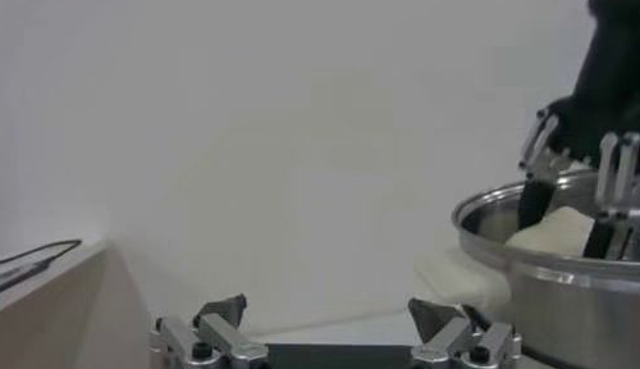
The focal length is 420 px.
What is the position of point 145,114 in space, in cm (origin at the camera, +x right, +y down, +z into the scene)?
(-26.5, -10.5, 63.7)

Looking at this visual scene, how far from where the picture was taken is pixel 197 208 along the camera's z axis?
65.8 cm

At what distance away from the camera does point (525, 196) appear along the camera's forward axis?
364 mm

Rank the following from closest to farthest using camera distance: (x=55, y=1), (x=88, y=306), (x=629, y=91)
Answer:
(x=629, y=91) < (x=55, y=1) < (x=88, y=306)

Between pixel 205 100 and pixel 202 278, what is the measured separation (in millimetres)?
282

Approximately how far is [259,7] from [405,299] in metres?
0.499

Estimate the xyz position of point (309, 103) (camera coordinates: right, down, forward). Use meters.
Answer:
(-0.017, -0.120, 0.634)

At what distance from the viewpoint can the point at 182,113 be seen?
637 mm

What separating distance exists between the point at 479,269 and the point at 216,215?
45.4 centimetres

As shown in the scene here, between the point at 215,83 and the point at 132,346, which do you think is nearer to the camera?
the point at 215,83

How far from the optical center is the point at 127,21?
0.618 meters

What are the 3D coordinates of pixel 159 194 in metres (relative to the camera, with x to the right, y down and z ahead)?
(-0.252, 0.016, 0.655)

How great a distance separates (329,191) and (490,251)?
1.253 feet

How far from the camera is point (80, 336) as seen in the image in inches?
27.24

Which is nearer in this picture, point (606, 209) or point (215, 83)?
point (606, 209)

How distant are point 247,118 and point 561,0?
0.479m

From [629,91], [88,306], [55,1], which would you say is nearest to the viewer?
[629,91]

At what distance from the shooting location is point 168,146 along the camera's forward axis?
64.4 centimetres

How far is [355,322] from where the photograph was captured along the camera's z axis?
2.191 feet

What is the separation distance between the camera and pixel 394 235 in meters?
0.663

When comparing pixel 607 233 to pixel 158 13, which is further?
pixel 158 13

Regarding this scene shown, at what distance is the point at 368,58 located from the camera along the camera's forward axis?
2.046 ft

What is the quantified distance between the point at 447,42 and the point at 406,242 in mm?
303
